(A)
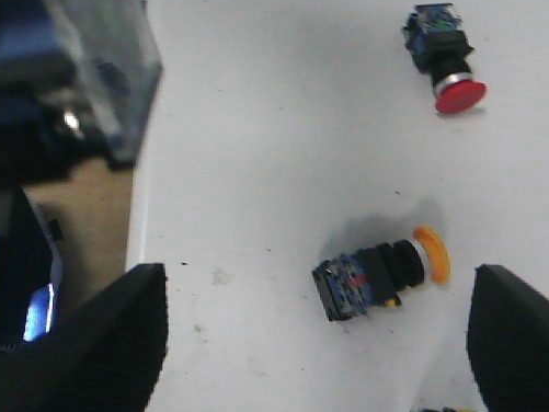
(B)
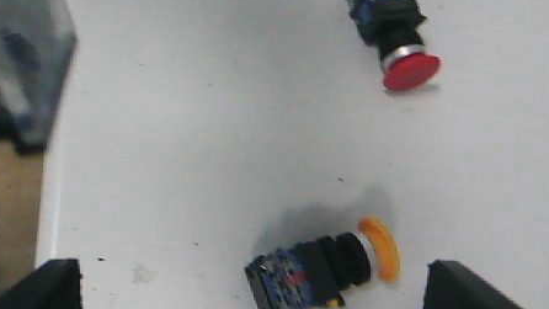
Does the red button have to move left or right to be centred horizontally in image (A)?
Left.

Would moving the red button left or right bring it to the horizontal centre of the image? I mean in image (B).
Left.

